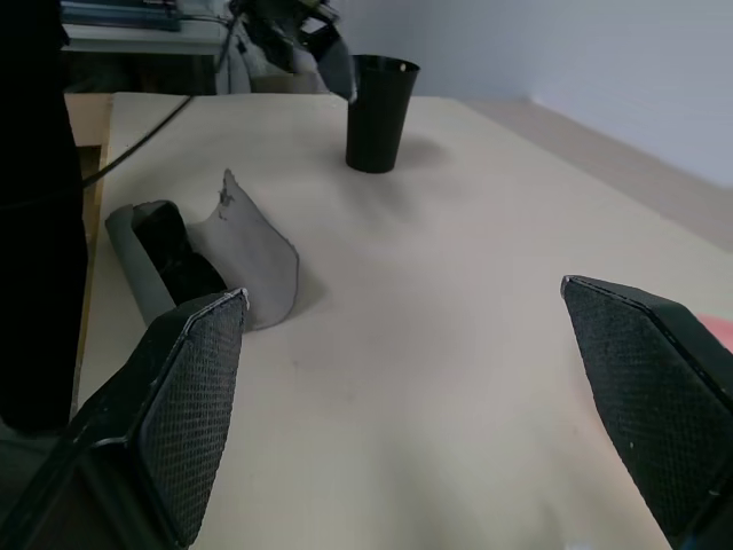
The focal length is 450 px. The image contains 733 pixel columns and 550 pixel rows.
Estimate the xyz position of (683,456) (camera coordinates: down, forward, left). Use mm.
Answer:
(26, 64, -45)

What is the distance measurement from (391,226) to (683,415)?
373 mm

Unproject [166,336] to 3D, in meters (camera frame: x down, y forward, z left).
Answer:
(0.010, 0.071, 0.031)

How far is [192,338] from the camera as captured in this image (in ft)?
0.237

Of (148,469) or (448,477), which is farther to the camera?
(448,477)

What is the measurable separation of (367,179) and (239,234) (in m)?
0.186

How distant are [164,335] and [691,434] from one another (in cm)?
7.8

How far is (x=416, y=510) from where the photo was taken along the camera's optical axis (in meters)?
0.215

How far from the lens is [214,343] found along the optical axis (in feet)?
0.266

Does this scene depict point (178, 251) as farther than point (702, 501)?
Yes

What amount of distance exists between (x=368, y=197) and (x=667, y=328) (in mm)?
418

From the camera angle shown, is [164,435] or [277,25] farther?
[277,25]

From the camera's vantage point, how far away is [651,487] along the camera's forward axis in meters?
0.071

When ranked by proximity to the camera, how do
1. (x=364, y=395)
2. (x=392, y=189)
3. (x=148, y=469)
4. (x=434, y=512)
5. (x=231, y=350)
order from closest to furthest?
(x=148, y=469)
(x=231, y=350)
(x=434, y=512)
(x=364, y=395)
(x=392, y=189)

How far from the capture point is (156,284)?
0.282 metres

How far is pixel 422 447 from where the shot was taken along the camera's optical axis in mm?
244

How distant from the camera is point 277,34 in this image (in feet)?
1.262

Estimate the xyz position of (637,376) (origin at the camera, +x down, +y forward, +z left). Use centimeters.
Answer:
(1.7, 7.5, -4.5)

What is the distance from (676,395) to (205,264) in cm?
32.9

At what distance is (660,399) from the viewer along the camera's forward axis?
69 mm

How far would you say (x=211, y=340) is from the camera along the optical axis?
79 mm

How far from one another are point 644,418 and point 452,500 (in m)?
0.173

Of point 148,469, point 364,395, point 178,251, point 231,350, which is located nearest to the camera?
point 148,469
